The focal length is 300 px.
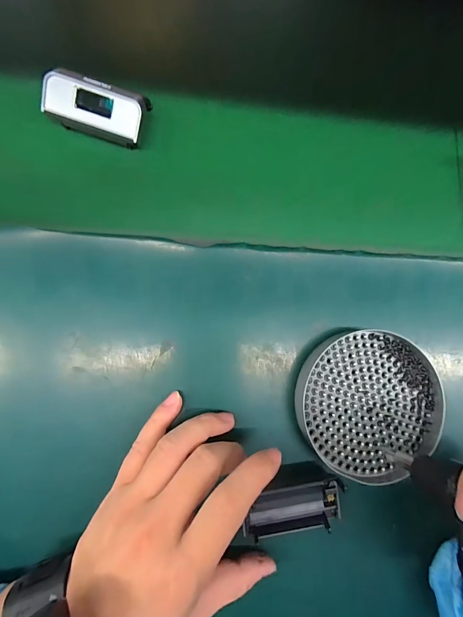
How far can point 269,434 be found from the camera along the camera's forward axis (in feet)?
0.783

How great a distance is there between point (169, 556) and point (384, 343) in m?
0.207

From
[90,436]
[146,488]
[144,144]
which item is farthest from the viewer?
[144,144]

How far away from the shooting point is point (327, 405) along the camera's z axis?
0.233 meters

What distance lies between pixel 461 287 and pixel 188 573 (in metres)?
0.299

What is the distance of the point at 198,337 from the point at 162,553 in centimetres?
13.3

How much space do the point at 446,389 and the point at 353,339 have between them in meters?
0.102

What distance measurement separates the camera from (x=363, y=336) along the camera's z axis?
0.793 ft

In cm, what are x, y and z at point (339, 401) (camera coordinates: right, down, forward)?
(8.5, 7.4, 23.5)

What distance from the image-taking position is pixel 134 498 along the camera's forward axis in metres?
0.185

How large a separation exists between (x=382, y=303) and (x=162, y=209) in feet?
0.688

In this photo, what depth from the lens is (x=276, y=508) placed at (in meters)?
0.230

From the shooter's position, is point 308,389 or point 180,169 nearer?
point 308,389

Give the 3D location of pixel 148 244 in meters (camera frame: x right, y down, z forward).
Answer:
(-0.066, -0.051, 0.234)

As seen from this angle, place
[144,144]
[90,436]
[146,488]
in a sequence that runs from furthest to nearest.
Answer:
[144,144] → [90,436] → [146,488]

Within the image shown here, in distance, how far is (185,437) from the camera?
0.199 metres

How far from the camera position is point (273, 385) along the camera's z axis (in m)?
0.242

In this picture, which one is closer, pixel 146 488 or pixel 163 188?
pixel 146 488

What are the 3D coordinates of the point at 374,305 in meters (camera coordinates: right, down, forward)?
(0.123, -0.002, 0.257)

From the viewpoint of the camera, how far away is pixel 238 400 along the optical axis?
239 mm

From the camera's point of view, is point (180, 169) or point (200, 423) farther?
point (180, 169)

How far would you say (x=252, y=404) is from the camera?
0.785 ft

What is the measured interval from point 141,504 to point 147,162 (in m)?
0.258
